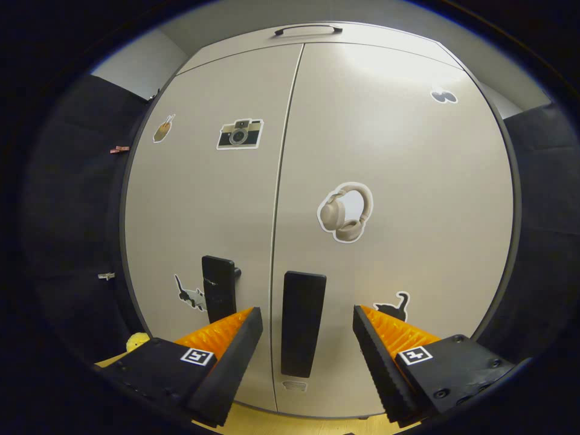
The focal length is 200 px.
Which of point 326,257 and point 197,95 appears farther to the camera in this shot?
point 197,95

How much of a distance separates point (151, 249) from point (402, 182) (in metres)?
0.299

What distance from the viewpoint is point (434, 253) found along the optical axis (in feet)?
0.406

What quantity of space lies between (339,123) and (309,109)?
1.33 inches

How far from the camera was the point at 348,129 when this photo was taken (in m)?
0.141

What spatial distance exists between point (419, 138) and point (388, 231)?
0.318 ft

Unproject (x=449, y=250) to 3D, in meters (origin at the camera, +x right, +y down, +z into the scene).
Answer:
(0.133, 0.031, 0.119)

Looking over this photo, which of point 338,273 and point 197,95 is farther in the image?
point 197,95

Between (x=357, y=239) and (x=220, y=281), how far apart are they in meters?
0.115

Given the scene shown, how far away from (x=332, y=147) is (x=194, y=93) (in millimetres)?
223

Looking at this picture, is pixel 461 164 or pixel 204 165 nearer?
pixel 461 164

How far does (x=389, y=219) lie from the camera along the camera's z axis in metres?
0.134

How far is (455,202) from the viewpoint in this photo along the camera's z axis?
0.119 metres

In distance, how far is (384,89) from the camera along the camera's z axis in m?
0.130

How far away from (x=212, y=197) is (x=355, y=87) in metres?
0.185

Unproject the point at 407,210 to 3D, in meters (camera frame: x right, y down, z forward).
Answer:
(0.091, -0.007, 0.130)

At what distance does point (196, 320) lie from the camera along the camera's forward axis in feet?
0.632

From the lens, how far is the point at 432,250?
12.5 centimetres

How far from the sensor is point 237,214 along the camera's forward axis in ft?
0.552

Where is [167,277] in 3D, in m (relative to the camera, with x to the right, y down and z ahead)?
(-0.160, 0.085, 0.203)

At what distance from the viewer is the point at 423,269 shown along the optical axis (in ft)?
0.414
